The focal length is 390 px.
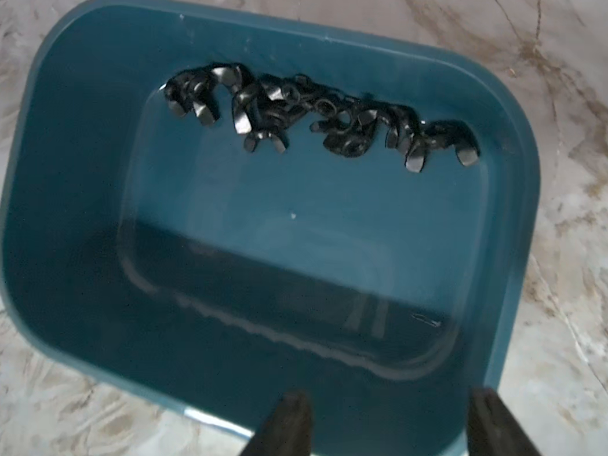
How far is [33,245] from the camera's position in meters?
0.23

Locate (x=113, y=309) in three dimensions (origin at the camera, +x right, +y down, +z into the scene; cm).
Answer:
(-9.9, 3.9, 24.6)

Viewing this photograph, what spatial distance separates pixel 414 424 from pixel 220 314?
12.9cm

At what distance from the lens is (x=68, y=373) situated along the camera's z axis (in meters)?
0.31

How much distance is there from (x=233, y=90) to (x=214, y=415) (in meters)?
0.16

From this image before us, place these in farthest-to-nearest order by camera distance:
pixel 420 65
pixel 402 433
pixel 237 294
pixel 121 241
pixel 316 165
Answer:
pixel 121 241 > pixel 237 294 > pixel 316 165 > pixel 402 433 > pixel 420 65

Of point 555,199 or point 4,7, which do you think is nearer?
point 555,199

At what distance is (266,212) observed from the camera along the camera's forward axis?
242 millimetres

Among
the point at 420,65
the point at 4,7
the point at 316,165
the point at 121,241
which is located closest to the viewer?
the point at 420,65

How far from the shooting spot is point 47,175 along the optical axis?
0.23m

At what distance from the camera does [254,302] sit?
247mm

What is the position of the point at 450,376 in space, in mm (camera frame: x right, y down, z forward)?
(71, 67, 185)

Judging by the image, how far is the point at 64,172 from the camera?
0.24 metres

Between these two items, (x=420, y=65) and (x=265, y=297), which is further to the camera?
(x=265, y=297)

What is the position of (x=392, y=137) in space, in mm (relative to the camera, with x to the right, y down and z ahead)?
(49, -46, 205)

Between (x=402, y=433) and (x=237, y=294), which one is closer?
(x=402, y=433)

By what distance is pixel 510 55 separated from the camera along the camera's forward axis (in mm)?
183

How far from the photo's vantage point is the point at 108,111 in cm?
24.8

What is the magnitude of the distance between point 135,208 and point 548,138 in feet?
0.82

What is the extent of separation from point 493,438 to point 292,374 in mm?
142

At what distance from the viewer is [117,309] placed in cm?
24.6

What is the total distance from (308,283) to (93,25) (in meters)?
0.16

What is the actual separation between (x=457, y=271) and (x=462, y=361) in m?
0.04
